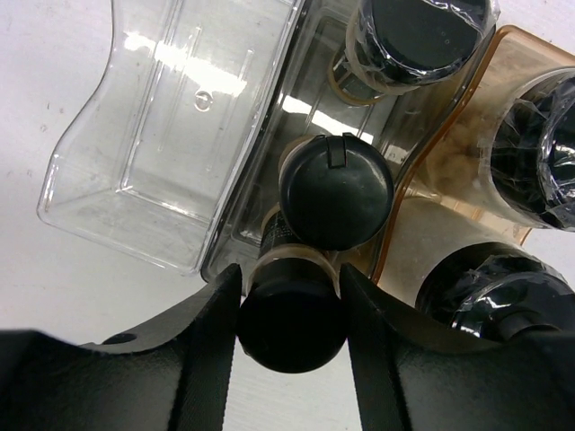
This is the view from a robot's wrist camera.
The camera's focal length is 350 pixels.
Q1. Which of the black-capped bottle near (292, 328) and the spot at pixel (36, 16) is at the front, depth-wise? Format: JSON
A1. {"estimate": "black-capped bottle near (292, 328)"}

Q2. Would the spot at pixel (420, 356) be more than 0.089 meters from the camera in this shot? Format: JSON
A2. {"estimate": false}

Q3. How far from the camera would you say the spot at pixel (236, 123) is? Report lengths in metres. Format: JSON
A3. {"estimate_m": 0.218}

